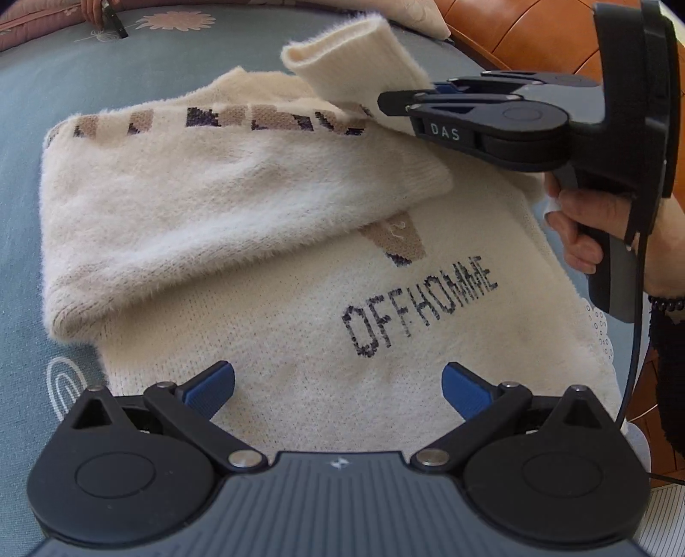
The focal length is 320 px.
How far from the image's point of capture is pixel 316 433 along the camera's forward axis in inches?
6.16

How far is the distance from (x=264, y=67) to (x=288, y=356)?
0.361m

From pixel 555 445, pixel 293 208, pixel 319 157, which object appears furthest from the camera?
pixel 319 157

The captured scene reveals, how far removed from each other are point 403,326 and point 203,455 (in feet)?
0.548

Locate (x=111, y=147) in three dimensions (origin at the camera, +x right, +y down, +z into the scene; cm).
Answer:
(-16.8, -10.6, 17.4)

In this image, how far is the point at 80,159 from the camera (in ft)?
0.499

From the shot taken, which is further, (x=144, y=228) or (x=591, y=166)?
(x=144, y=228)

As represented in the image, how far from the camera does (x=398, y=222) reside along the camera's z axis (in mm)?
254

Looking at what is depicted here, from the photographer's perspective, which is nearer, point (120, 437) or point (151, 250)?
point (120, 437)

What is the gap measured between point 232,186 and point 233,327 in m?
0.097

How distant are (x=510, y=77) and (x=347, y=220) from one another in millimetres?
154

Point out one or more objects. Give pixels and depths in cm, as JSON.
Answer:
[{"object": "sweater", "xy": [266, 205], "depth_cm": 20.4}]

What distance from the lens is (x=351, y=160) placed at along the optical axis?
26.1cm

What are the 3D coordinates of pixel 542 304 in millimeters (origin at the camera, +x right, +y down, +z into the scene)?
(204, 14, 276)

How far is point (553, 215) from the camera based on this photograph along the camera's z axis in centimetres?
15.7

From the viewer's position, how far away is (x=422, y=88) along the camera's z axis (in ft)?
0.581

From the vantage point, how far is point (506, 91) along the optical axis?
0.503 ft

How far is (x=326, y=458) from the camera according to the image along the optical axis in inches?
2.39
